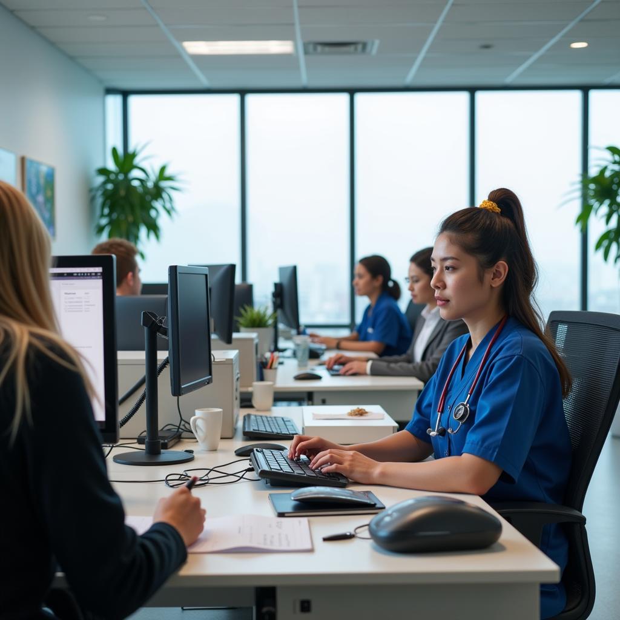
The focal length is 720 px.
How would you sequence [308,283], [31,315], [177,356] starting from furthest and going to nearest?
[308,283]
[177,356]
[31,315]

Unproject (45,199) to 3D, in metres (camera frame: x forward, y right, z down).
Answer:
(5.33, -1.96, -0.82)

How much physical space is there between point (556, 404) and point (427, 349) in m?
2.08

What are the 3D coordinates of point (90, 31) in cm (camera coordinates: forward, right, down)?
(517, -158, -200)

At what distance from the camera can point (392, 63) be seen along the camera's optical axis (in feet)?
19.7

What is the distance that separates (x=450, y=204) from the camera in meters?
6.86

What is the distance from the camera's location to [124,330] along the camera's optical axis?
2.46 metres

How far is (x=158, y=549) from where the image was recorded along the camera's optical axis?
104 centimetres

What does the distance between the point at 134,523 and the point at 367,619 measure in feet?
1.45

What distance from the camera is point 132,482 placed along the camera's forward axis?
161 cm

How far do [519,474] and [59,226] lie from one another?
4918 millimetres

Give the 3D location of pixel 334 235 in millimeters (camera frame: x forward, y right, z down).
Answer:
(6891, 235, -716)

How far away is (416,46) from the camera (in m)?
5.54

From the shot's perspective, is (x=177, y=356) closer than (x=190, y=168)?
Yes

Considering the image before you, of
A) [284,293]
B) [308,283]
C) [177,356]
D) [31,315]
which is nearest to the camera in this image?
[31,315]

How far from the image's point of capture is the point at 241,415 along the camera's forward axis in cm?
252

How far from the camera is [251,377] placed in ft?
9.64

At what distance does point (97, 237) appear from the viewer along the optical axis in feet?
20.9

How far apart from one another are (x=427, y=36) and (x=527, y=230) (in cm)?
400

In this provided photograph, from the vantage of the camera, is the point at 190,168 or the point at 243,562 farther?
the point at 190,168

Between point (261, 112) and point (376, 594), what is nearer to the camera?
point (376, 594)

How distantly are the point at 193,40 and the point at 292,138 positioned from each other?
1697mm

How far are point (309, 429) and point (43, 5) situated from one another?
3881 mm
